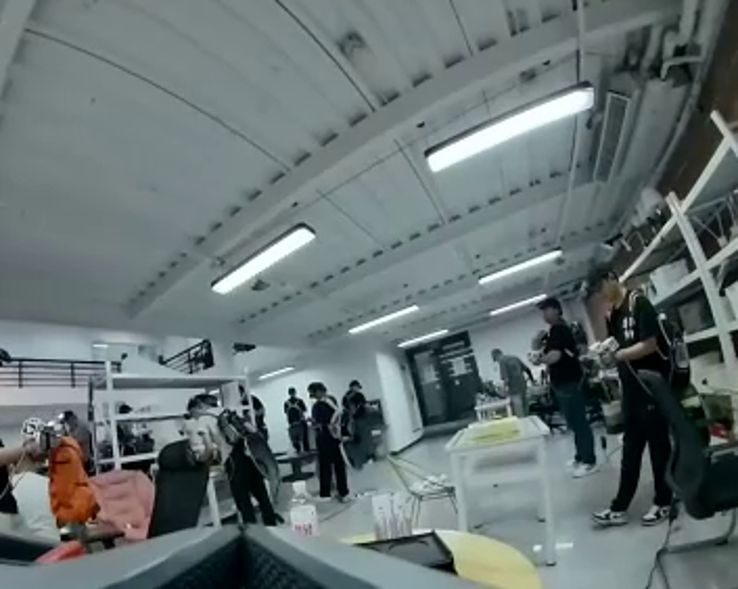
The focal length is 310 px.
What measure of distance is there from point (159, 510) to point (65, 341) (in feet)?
15.82

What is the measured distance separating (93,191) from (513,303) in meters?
5.81

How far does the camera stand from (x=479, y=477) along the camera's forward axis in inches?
68.05

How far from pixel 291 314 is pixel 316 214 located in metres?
1.97

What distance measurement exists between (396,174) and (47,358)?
589.5cm

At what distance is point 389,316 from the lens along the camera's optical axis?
17.192 feet

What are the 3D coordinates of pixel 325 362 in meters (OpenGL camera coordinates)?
(-0.669, -1.068, -4.967)

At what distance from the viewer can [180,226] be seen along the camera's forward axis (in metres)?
2.42

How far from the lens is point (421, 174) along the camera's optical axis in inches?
114.06

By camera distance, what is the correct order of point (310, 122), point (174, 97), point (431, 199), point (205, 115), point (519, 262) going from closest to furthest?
point (174, 97) → point (205, 115) → point (310, 122) → point (431, 199) → point (519, 262)

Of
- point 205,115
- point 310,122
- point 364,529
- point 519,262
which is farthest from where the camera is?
point 519,262

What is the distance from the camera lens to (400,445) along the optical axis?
4598 mm

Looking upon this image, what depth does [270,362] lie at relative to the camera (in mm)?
4633

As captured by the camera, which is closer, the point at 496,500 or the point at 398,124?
the point at 398,124

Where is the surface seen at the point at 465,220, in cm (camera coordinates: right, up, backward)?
(107.1, 82.5, -373.7)

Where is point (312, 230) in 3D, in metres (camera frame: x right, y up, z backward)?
(-0.423, 0.508, -2.517)

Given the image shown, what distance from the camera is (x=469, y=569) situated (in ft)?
1.76

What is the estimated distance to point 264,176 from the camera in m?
2.33

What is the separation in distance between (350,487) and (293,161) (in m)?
3.84

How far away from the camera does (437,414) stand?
5.38 m

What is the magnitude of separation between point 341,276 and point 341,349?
140.1cm

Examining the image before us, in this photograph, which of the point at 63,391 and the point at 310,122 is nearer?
the point at 310,122
